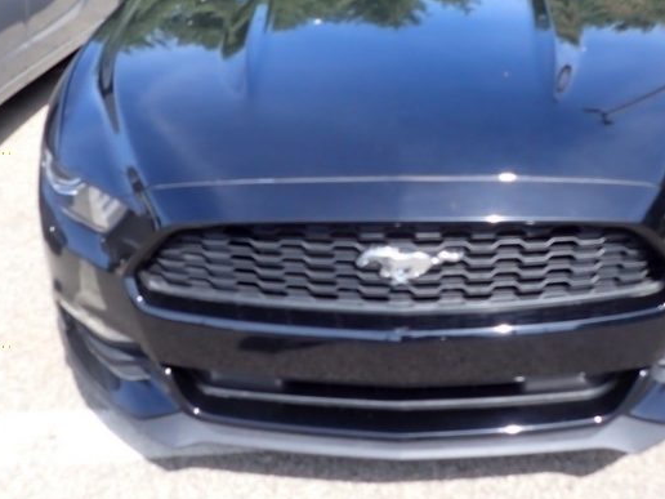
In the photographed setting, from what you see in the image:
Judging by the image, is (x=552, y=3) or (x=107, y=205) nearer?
(x=107, y=205)

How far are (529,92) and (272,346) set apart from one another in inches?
34.5

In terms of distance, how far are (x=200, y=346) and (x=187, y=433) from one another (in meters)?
0.25

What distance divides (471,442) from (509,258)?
16.9 inches

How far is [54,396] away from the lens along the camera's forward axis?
114 inches

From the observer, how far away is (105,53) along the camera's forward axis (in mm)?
2768

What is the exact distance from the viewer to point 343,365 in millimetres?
2137

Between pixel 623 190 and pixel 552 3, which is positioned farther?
pixel 552 3

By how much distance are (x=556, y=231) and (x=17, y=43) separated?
3.24m

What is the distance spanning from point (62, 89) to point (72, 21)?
8.67 feet

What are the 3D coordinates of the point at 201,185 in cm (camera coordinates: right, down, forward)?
(-29, -14, 215)

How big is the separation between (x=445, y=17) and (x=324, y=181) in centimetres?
92

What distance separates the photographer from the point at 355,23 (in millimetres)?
2757

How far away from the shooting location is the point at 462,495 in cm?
244

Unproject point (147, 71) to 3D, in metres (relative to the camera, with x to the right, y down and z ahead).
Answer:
(-0.49, -0.47, 2.58)

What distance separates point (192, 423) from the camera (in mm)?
2303

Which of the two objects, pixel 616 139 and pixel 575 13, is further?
pixel 575 13

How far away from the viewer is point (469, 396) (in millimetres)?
2187

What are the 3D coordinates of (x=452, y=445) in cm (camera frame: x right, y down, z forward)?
(27, 43, 220)

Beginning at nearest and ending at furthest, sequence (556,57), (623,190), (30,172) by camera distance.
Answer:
(623,190) → (556,57) → (30,172)

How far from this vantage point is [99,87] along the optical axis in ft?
8.40

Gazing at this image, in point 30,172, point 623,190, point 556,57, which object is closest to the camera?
point 623,190

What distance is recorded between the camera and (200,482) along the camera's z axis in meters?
2.54
